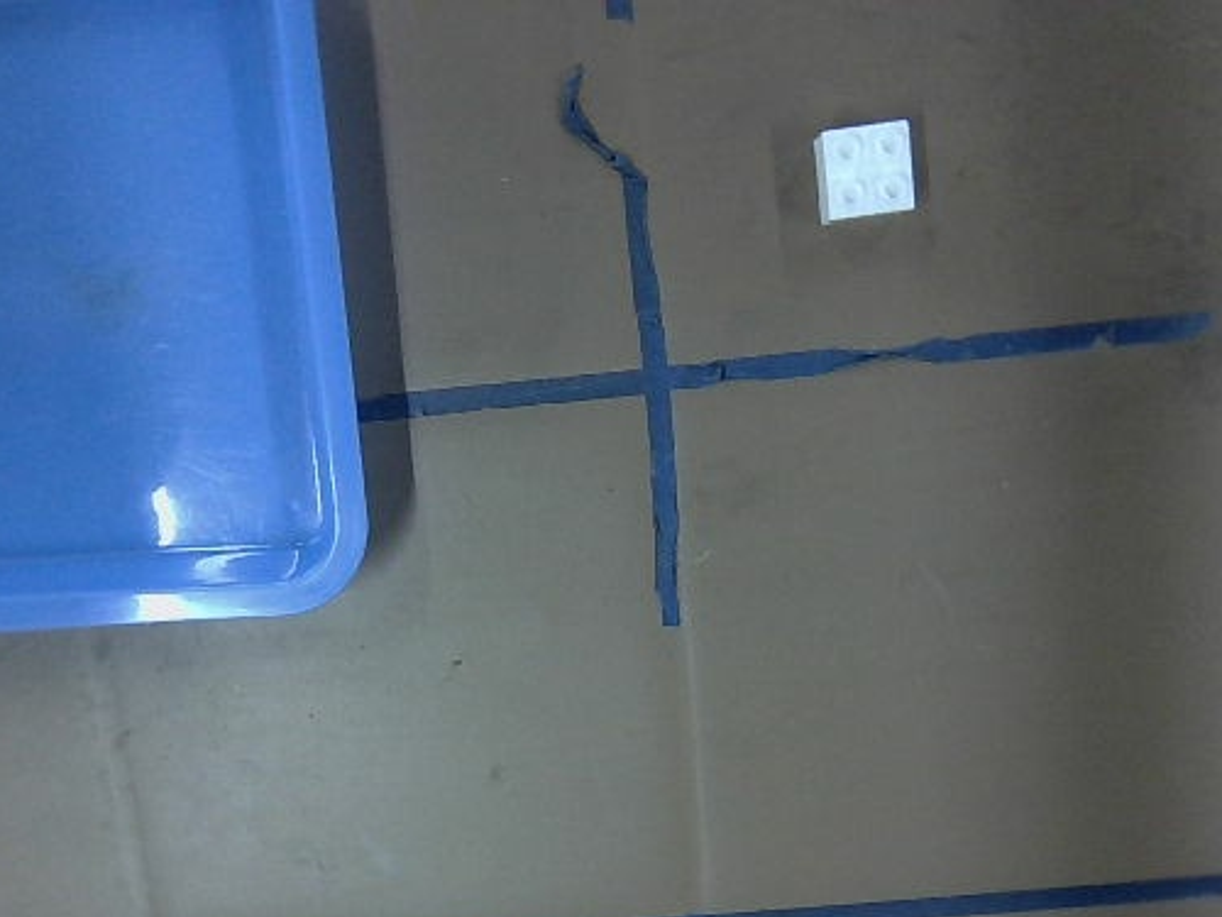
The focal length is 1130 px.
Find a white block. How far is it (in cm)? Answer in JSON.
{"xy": [861, 160], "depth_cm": 41.9}
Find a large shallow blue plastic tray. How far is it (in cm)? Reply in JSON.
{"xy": [86, 385], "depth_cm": 45.7}
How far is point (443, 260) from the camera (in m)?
0.447
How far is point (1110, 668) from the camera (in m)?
0.478
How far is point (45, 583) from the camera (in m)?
0.459
